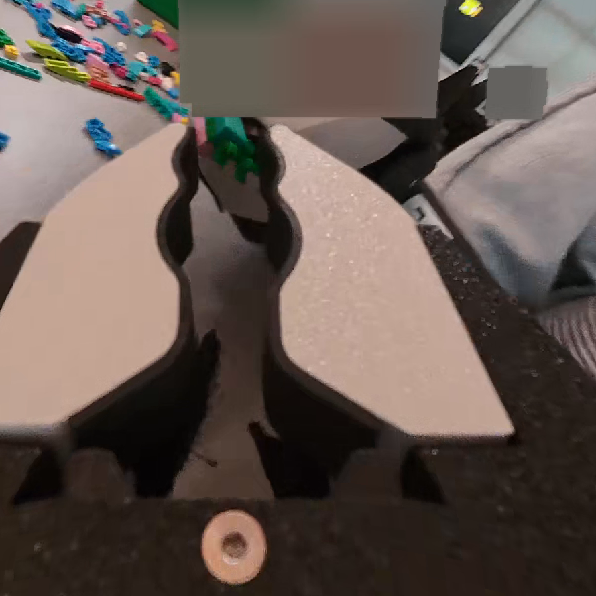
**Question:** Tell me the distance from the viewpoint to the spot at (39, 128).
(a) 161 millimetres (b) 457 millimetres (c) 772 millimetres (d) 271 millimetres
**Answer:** (d) 271 millimetres

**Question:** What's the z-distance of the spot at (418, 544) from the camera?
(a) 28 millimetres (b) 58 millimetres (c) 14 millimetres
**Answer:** (b) 58 millimetres

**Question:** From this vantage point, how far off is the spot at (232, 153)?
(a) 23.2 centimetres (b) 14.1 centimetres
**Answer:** (b) 14.1 centimetres

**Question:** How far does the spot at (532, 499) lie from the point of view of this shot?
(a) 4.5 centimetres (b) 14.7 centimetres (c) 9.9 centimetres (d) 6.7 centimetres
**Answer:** (d) 6.7 centimetres

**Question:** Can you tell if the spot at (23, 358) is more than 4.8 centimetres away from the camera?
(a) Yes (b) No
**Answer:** (a) Yes

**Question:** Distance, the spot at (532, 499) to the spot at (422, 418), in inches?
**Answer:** 0.5 inches

